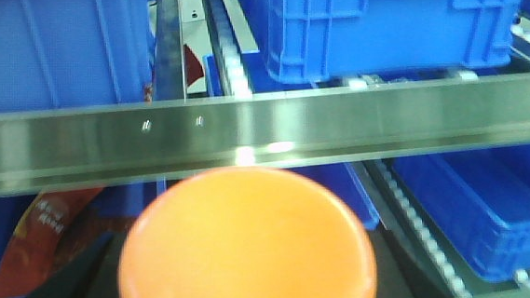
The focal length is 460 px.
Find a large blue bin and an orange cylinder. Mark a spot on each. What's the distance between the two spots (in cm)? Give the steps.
Large blue bin: at (497, 227), depth ~ 87.4 cm
Orange cylinder: at (247, 274), depth ~ 8.1 cm
Offset in the image plane ~ 51.5 cm
Depth offset = 87.4 - 8.1 = 79.3 cm
Straight-line distance = sqrt(offset in the image plane**2 + depth offset**2) = sqrt(51.5**2 + 79.3**2) = 94.6 cm
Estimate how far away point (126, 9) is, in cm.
42.7
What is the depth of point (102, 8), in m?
0.432
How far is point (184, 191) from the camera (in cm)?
9.7
